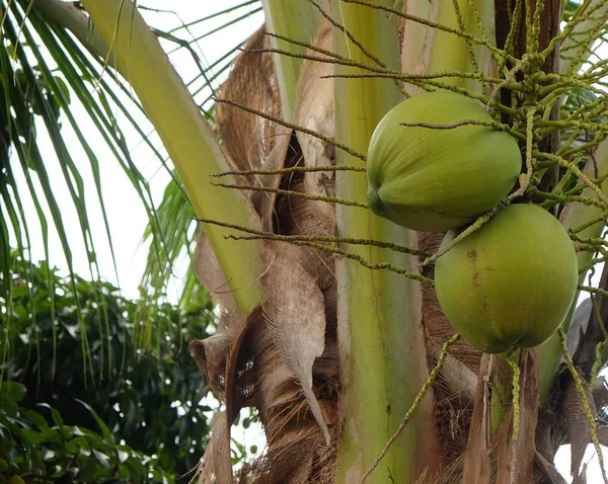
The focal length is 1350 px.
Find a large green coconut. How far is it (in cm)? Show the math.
Pixel: (438, 164)
Opposite edges: (369, 178), (517, 148)
Span in pixels = √((517 − 369)² + (178 − 148)²) = 151 px
Real span ≈ 21.4 cm
Depth = focal length × real span / span in pixels = 1350 × 21.4 / 151 = 191.3 cm
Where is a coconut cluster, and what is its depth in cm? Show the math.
Pixel: (448, 196)
Opposite edges: (403, 101), (543, 340)
Span in pixels = √((543 − 403)² + (340 − 101)²) = 277 px
Real span ≈ 39.0 cm
Depth = focal length × real span / span in pixels = 1350 × 39.0 / 277 = 190.1 cm
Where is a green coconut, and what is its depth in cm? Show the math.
Pixel: (509, 279)
Opposite edges: (461, 333), (559, 224)
Span in pixels = √((559 − 461)² + (333 − 224)²) = 147 px
Real span ≈ 20.6 cm
Depth = focal length × real span / span in pixels = 1350 × 20.6 / 147 = 189.2 cm
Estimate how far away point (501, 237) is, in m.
1.892
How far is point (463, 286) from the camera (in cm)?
189.9
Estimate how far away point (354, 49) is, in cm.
272.6
